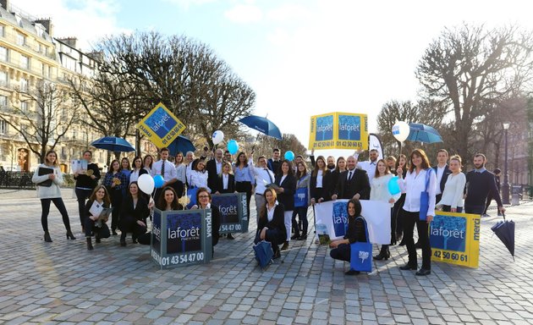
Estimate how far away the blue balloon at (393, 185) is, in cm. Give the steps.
Opposite edges: (394, 176), (394, 195)
Real size ≈ 36.3 cm
Apparent size = 195 - 176 = 19 px
Focal length ≈ 410 px
Depth = focal length · real size / apparent size = 410 · 36.3 / 19 = 783.3 cm
